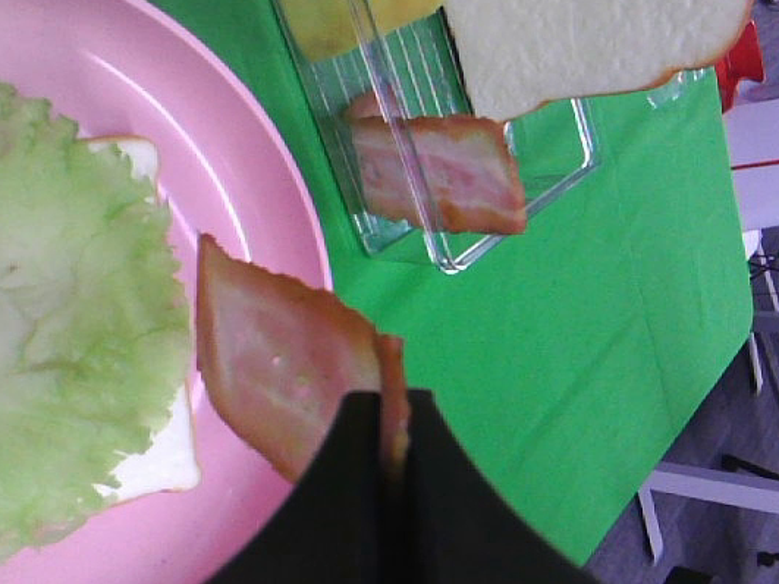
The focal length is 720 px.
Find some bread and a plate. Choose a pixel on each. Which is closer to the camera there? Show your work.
Bread: pixel (555, 13), depth ≈ 31.7 cm
Plate: pixel (8, 12), depth ≈ 19.4 cm
Compare the depths: 19.4 < 31.7
Closer: plate
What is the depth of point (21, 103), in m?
0.186
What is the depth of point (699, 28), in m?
0.287
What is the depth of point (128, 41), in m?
0.213
